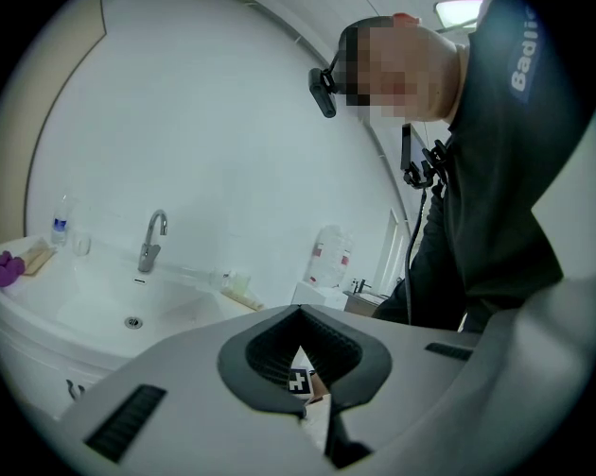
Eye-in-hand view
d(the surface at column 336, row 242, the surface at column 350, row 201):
53.9 cm
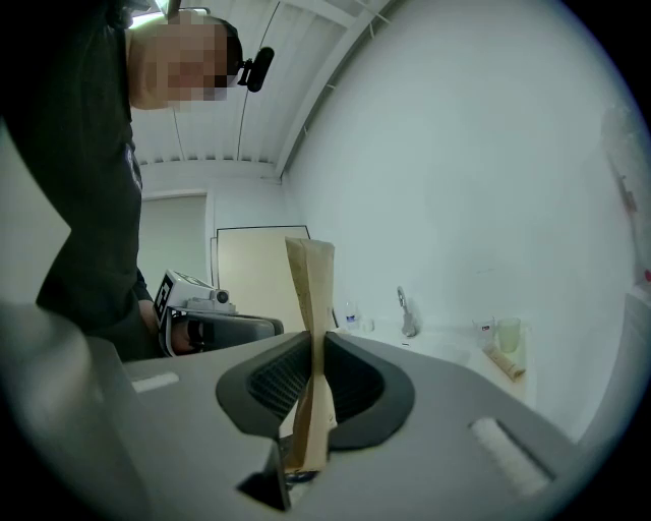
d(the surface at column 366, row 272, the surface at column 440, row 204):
58.4 cm
